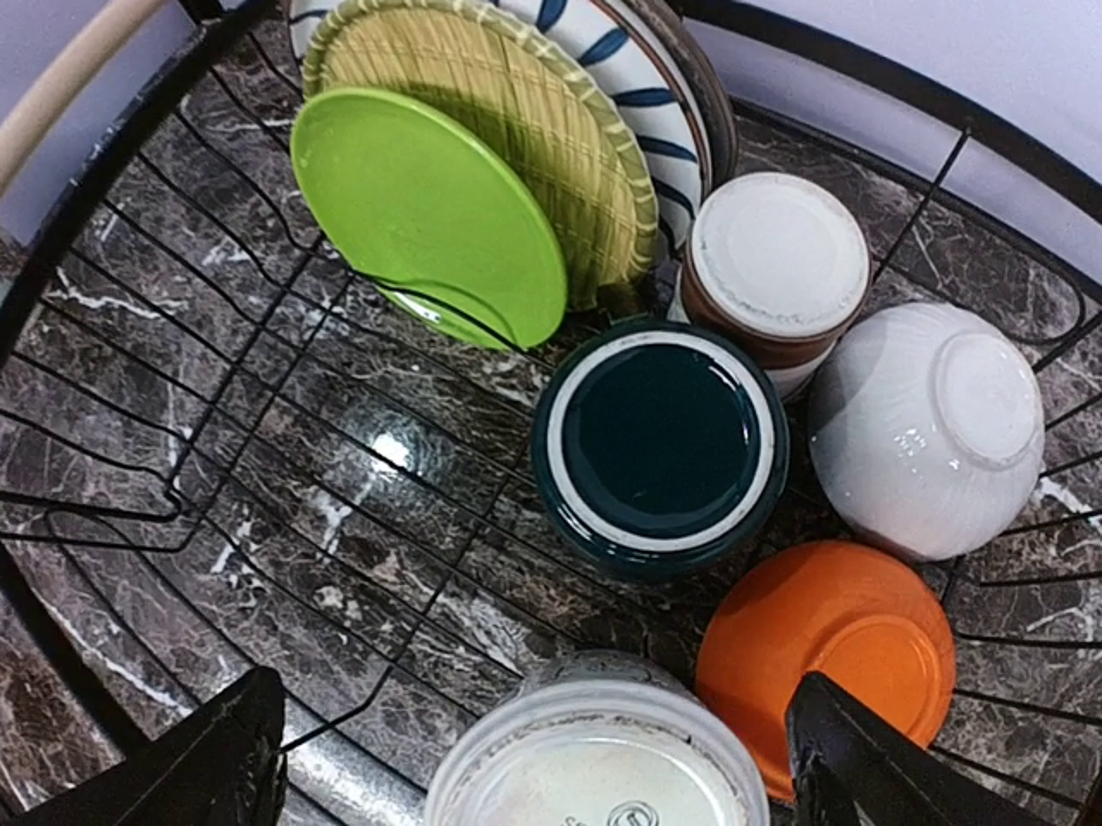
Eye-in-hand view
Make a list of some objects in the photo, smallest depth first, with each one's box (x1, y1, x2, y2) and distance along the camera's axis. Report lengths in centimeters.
- white blue striped plate: [289, 0, 711, 263], 15.9 cm
- dark green bowl: [532, 320, 789, 580], 17.6 cm
- orange bowl: [696, 540, 956, 800], 17.7 cm
- white and brown cup: [668, 172, 871, 399], 18.3 cm
- white bowl: [809, 303, 1043, 561], 18.6 cm
- green plate: [291, 88, 566, 348], 24.5 cm
- black wire dish rack: [0, 0, 1102, 824], 31.5 cm

